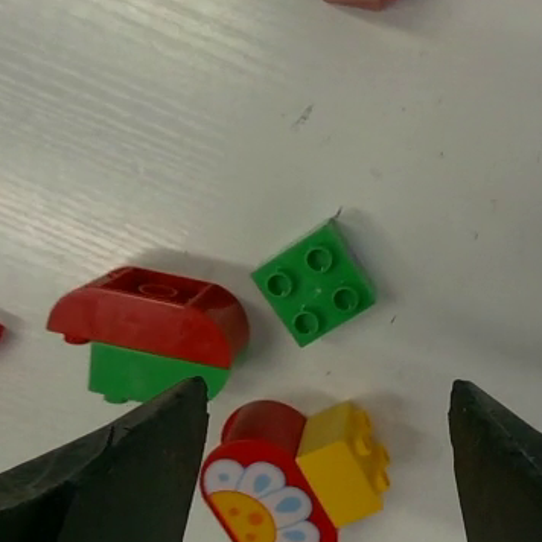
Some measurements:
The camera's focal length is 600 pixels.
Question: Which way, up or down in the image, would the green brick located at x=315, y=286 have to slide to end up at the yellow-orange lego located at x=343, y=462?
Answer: Down

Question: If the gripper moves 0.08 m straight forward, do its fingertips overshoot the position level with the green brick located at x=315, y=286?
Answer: Yes

